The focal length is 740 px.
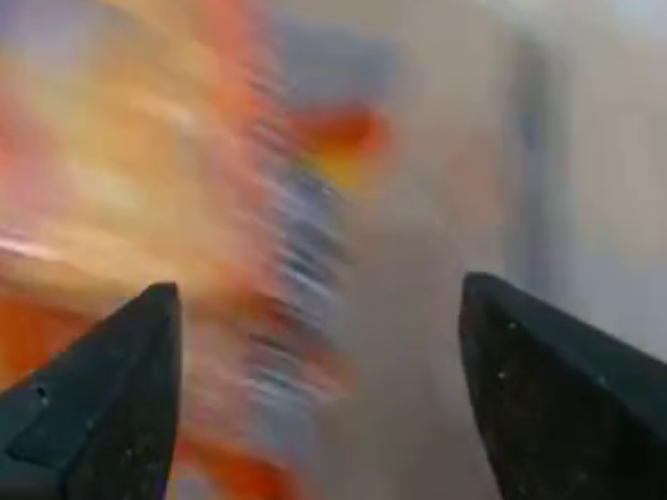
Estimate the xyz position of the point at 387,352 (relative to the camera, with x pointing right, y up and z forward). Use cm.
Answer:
(1.6, -3.2, 24.1)

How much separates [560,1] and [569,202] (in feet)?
0.31

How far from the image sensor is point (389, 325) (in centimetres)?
24.4

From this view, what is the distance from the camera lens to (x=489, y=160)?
275mm

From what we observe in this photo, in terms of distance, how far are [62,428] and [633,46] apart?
0.30 m

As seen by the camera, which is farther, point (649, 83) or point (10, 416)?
point (649, 83)

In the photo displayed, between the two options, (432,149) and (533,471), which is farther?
(432,149)

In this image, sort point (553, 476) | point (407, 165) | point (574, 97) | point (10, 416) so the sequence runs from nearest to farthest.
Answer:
1. point (10, 416)
2. point (553, 476)
3. point (407, 165)
4. point (574, 97)

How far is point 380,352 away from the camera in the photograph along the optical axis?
240 mm

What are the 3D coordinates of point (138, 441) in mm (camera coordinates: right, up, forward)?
(-21, -20, 79)

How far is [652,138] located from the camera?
0.963 ft

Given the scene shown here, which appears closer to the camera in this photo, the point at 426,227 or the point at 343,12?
the point at 426,227

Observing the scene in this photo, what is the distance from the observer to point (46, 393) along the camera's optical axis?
0.07 meters

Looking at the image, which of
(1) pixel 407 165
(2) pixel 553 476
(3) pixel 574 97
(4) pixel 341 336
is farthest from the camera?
(3) pixel 574 97

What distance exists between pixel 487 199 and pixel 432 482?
0.324ft

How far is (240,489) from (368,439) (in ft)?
0.21

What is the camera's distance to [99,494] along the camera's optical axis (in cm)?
6.7

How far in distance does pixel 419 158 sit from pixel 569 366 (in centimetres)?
19.4

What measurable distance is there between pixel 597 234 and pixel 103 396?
0.760 feet

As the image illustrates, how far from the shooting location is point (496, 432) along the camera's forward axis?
9.9 cm

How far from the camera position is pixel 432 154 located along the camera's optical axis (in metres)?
0.27

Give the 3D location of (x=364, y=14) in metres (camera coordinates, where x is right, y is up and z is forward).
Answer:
(0.012, 0.093, 0.292)

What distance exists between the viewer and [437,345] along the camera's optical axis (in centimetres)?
24.5
